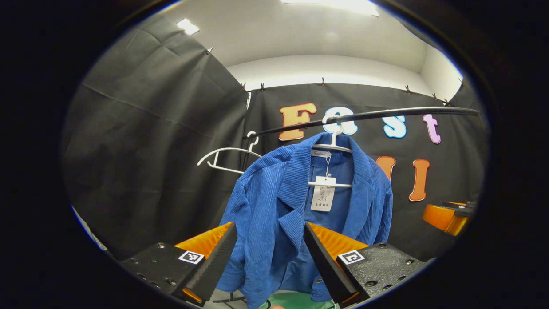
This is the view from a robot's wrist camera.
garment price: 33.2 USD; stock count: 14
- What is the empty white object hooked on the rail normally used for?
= It is used for hanging up clothes.
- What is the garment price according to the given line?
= 33.2 USD
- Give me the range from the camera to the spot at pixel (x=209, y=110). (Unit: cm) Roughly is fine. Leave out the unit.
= 78
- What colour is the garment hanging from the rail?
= Blue
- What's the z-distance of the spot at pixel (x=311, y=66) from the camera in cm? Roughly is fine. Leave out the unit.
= 163
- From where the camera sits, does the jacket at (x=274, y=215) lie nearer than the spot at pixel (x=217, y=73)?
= Yep.
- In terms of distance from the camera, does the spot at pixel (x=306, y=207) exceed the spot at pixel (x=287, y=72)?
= Nope.
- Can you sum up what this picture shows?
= A fisheye view from a gripper shows a garment hanging on a rail in front of black curtains decorated with colourful letters.
